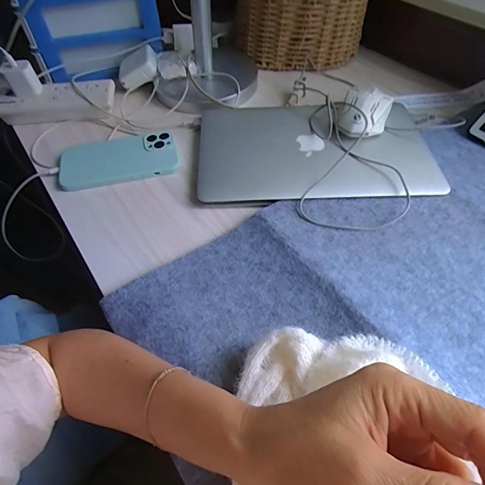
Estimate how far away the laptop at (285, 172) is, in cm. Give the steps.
Opposite edges: (196, 175), (439, 166)
Physical size across the view ≈ 32.7 cm
Size in the image = √((439 − 196)² + (175 − 166)²) = 243 px
Focal length ≈ 340 px
Depth = focal length × physical size / size in the image = 340 × 32.7 / 243 = 45.8 cm
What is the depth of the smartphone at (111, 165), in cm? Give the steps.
Opposite edges: (58, 170), (177, 150)
Physical size across the view ≈ 17.0 cm
Size in the image = √((177 − 58)² + (170 − 150)²) = 121 px
Depth = focal length × physical size / size in the image = 340 × 17.0 / 121 = 47.8 cm
